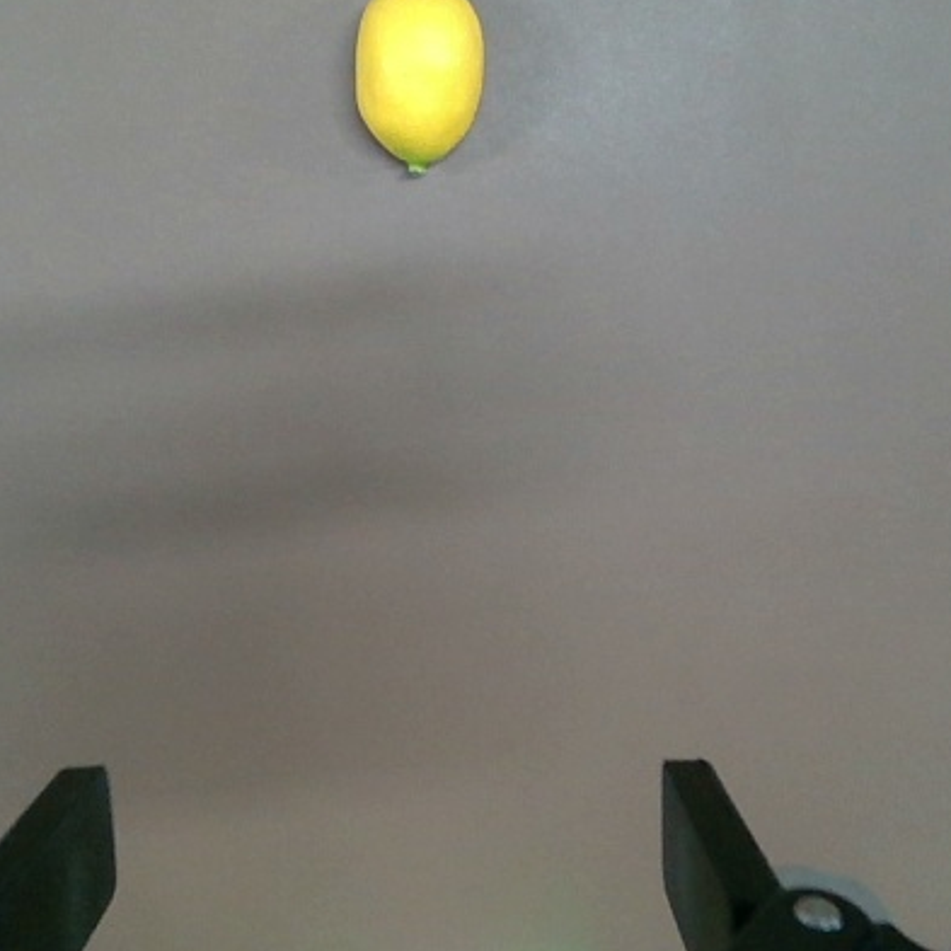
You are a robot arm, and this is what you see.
what correction lines the end effector up with the lemon at (422, 32)? horizontal and vertical
No need to be exact.

right: 0 cm / up: 21 cm

Would the lemon at (422, 32) remain out ahead of the end effector after it moves 40 cm forward?

no

